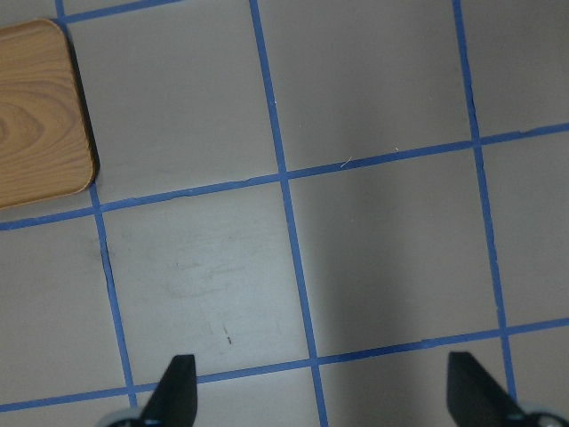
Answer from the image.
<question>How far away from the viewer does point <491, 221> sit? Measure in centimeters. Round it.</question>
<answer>51 cm</answer>
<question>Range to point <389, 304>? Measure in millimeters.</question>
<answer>518 mm</answer>
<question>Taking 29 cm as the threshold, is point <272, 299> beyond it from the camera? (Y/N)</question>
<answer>Y</answer>
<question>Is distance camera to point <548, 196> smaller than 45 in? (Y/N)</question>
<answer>Y</answer>
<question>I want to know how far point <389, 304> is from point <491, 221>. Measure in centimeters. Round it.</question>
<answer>16 cm</answer>
